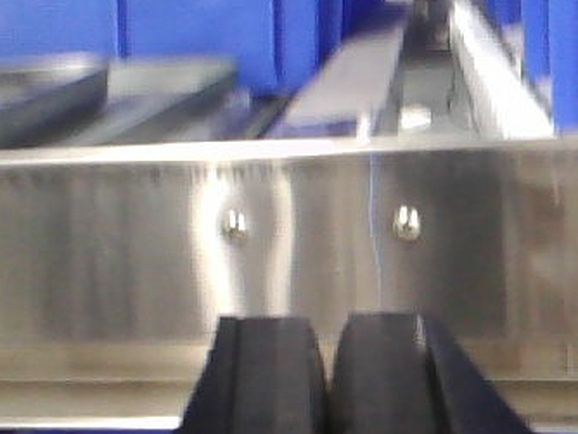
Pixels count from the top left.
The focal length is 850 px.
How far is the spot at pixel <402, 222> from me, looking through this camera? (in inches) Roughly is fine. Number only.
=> 10
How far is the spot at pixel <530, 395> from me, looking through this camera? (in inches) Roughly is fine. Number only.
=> 10
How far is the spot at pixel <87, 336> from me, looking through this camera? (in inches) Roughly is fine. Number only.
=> 11
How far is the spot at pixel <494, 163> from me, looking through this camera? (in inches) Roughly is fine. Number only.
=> 9
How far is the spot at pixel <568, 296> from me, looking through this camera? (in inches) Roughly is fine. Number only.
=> 10
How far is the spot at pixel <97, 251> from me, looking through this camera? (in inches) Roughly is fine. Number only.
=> 10
